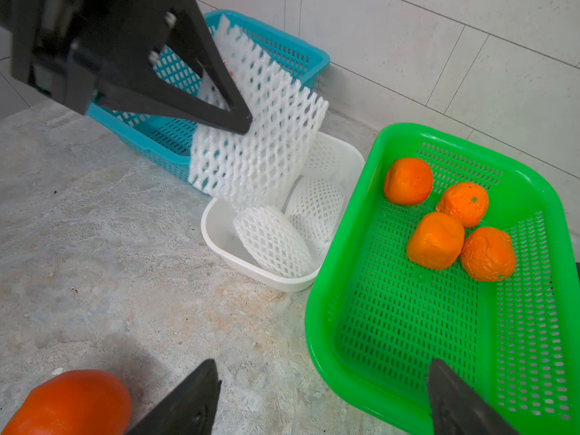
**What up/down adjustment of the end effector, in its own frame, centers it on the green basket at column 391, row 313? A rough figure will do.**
15cm down.

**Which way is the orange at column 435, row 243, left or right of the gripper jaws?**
Right.

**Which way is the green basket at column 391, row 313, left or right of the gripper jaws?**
Right.

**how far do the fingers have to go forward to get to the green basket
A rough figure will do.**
Approximately 19cm.

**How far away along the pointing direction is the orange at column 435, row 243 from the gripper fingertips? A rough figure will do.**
Approximately 22cm.

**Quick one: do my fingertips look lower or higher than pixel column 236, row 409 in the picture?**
Higher.

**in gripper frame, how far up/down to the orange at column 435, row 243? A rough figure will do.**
7cm down.

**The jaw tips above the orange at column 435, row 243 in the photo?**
No.

